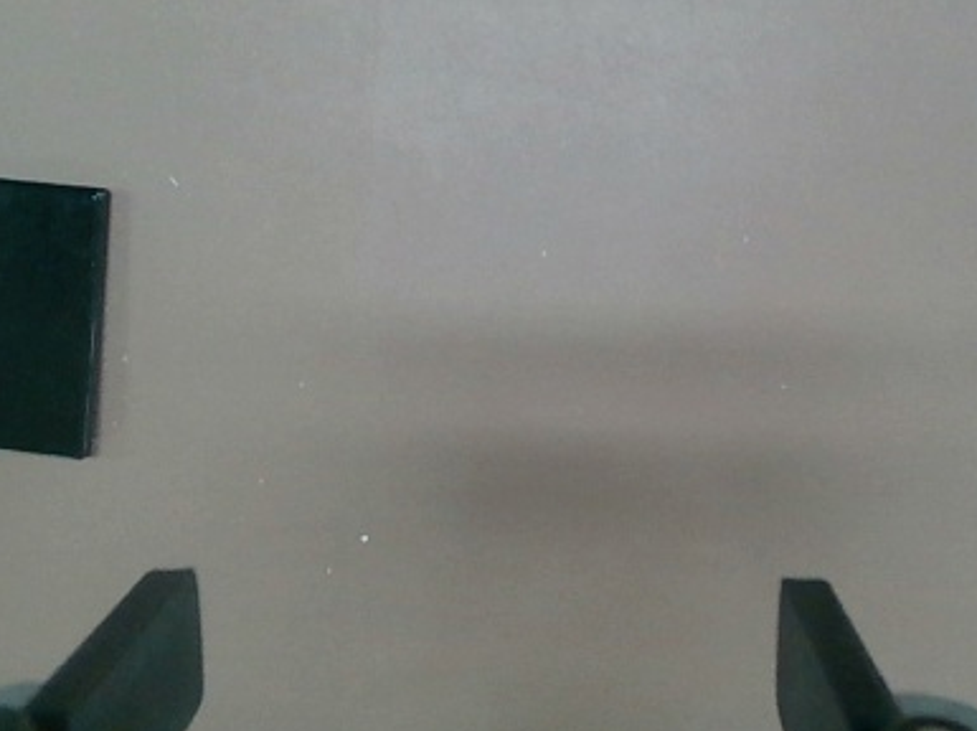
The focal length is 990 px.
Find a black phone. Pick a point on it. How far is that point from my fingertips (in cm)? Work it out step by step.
Where the fingertips would meet: at (500, 600), depth ≈ 16.4 cm
Black phone: at (41, 232), depth ≈ 55.3 cm
Forward = object depth - fingertip depth = 55.3 - 16.4 = 38.9 cm
Right of the fingertips ≈ -28.5 cm
Down from the fingertips ≈ -6.6 cm
Total distance = sqrt(forward^2 + right^2 + down^2) = sqrt(38.9^2 + (-28.5)^2 + (-6.6)^2) = 48.7 cm
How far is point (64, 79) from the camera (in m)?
0.556
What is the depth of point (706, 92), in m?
0.549
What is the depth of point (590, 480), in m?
0.568
